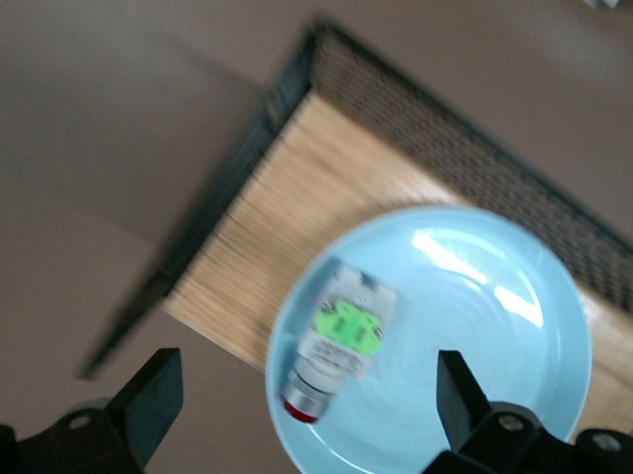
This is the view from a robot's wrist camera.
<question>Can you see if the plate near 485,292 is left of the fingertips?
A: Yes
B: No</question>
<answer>B</answer>
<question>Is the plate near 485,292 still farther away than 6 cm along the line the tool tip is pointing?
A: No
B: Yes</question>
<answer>B</answer>
